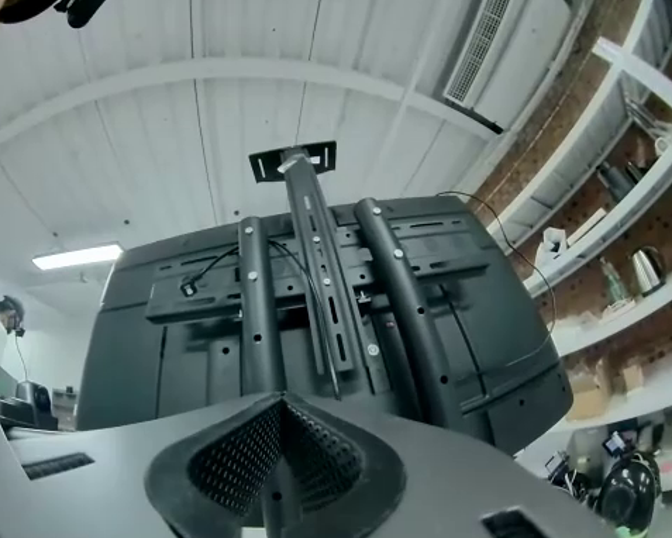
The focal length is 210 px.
Query: What distance separates point (221, 152) from the camera?
Result: About 144.8 cm.
Query: camera to the stand poles at pixel (312, 264) distance pls
Result: About 36.3 cm.
Query: For this image, determine the depth of point (378, 223).
Result: About 36.4 cm.
Query: Tell me how far into the scene point (224, 116) sits, measured from the camera.
Result: About 123.3 cm.
Query: Would you say point (295, 88) lies more than 60 cm from where the camera is? Write 1 for yes and 0 for no.
Result: 1
